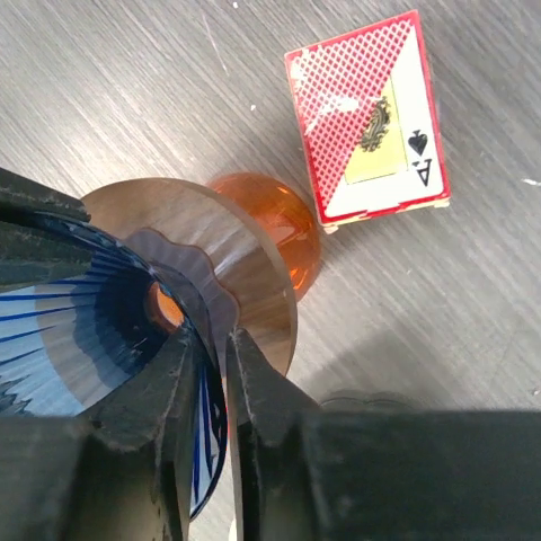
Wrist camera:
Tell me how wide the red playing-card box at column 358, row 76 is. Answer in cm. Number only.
6.4
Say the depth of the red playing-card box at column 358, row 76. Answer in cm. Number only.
23.9
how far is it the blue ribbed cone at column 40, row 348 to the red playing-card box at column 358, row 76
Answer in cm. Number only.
19.3
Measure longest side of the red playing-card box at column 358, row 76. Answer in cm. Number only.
9.1
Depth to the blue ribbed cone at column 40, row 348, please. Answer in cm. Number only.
16.9
